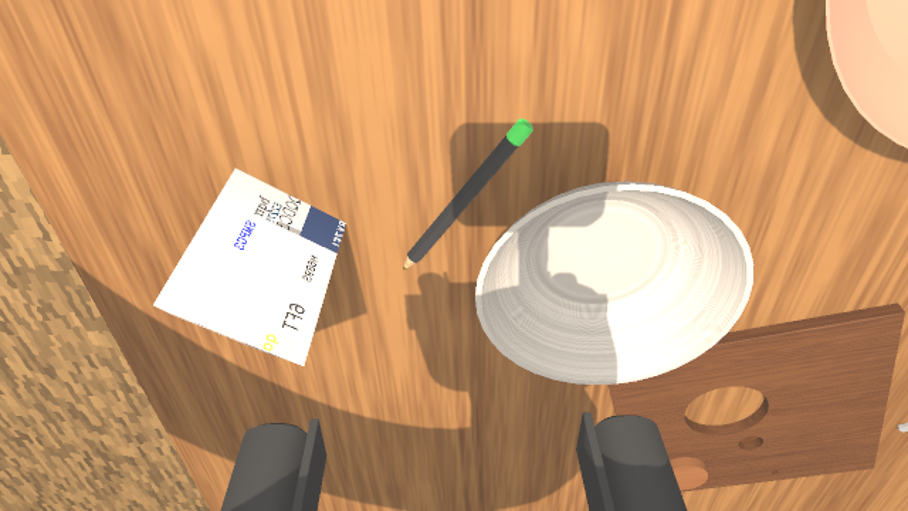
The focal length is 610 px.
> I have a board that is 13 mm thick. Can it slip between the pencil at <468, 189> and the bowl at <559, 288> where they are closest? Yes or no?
yes
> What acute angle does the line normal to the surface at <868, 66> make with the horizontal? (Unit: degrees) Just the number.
48
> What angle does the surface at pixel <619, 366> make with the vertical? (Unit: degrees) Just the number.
27
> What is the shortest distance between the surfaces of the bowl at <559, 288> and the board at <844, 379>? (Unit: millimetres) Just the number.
29
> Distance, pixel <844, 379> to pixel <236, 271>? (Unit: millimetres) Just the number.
360
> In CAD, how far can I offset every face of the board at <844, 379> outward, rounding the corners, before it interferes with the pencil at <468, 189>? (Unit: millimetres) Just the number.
135
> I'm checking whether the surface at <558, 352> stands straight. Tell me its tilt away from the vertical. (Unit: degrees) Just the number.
33
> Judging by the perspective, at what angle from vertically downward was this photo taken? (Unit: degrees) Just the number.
40
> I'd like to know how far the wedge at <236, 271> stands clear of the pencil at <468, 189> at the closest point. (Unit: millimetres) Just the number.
36
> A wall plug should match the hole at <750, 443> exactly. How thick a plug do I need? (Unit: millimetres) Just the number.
17
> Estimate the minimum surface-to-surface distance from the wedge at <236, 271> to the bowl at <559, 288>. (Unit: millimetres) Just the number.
70
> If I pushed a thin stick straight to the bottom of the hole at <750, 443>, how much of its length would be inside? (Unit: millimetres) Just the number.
7
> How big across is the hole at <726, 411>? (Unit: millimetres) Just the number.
53
